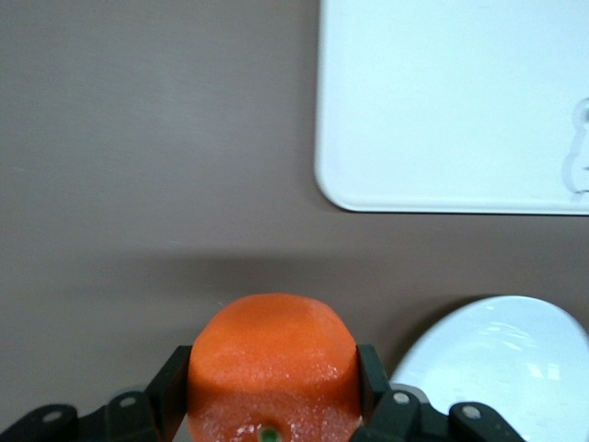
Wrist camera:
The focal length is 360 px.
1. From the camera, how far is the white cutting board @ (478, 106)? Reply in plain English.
I'd say 29.6 cm.
